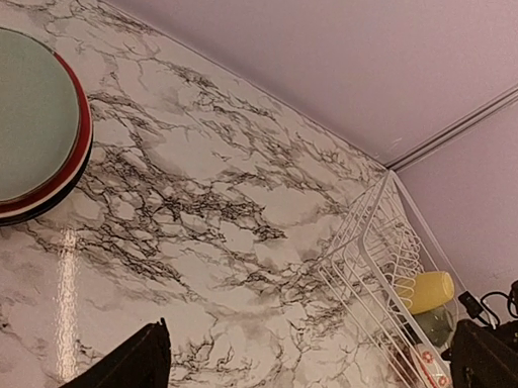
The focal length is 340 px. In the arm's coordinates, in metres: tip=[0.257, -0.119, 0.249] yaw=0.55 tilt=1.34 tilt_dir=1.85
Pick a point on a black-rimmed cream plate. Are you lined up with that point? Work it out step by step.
Black-rimmed cream plate: pixel (32, 111)
Spot straight below the gripper: (90, 373)
Offset right in the picture ≈ -0.151 m
Offset up in the picture ≈ 0.185 m
Picture right, in the arm's axes = (cos(yaw), sin(yaw)) = (cos(0.55), sin(0.55)) = (0.853, 0.523)
Picture up, in the arm's axes = (-sin(yaw), cos(yaw)) = (-0.523, 0.853)
Move = offset right · picture right + offset up · picture up = -0.151 · (0.853, 0.523) + 0.185 · (-0.523, 0.853) = (-0.226, 0.079) m
Target = tip + move = (0.257, -0.119) + (-0.226, 0.079) = (0.031, -0.040) m
Distance to move = √((-0.226)² + 0.079²) = 0.239 m
Lined up (within 0.02 m)? 0.239 ≥ 0.02, so no
